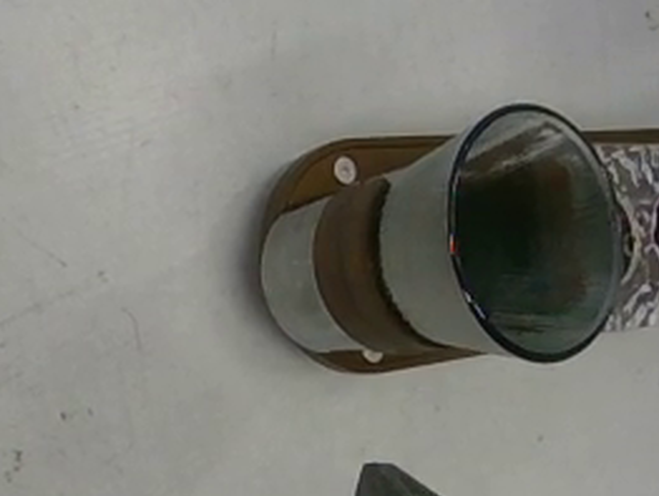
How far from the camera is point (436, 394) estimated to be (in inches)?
18.95

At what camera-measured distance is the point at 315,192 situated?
16.36 inches

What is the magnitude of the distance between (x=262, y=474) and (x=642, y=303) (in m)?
0.170

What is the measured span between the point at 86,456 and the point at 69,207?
9.7 cm

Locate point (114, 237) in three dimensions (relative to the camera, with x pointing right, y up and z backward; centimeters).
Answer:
(-8.5, 0.4, -38.7)

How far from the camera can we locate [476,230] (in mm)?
383

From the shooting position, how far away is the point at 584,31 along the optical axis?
578 mm

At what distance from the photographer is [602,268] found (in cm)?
35.5

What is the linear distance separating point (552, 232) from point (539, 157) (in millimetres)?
28

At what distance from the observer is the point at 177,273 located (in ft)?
1.321

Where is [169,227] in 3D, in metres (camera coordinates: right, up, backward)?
(-0.066, 0.008, -0.404)

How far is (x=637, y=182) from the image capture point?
43.2 centimetres

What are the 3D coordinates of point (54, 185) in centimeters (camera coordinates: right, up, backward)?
(-10.6, 2.4, -37.4)

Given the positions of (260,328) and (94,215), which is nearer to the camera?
(94,215)

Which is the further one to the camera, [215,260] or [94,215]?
[215,260]

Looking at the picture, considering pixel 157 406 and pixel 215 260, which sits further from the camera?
pixel 215 260

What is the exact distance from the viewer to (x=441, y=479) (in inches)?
18.79

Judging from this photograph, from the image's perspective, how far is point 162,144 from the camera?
0.406 m

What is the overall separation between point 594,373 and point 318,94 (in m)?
0.220

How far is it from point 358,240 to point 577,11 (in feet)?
0.939

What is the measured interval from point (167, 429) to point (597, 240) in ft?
0.573
